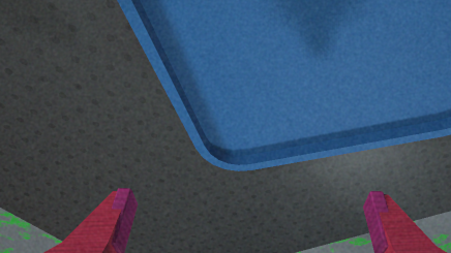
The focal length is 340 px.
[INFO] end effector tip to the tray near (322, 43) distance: 70 millimeters.
